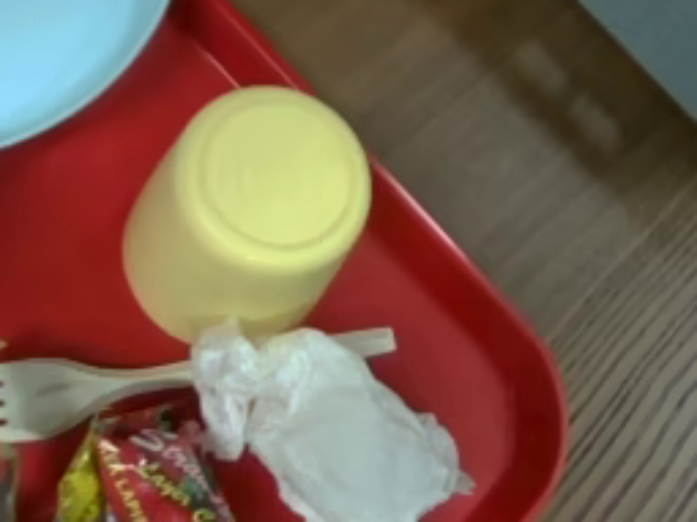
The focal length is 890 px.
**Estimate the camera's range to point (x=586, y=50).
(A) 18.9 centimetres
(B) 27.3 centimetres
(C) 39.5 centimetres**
C

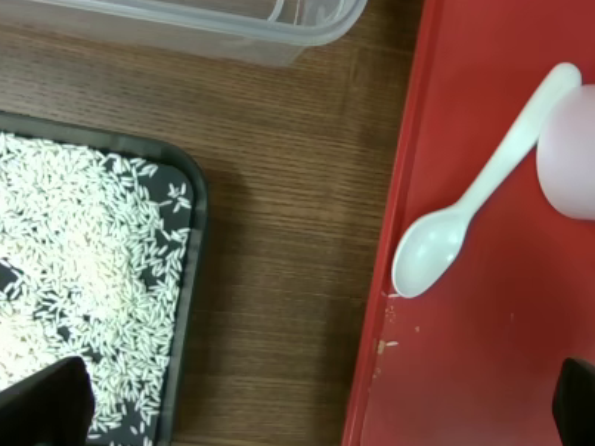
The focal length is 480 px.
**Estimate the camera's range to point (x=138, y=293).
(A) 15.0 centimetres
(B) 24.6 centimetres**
B

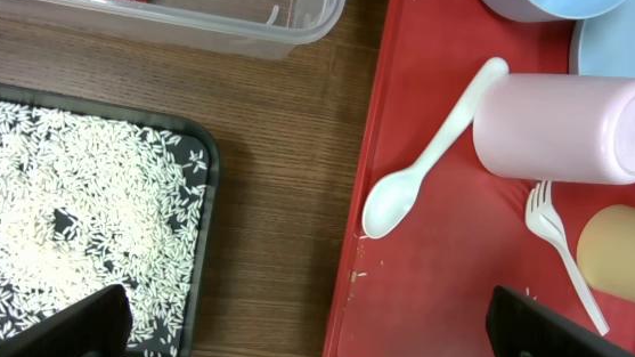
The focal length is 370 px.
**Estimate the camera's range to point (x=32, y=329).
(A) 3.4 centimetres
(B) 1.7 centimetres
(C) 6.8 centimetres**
C

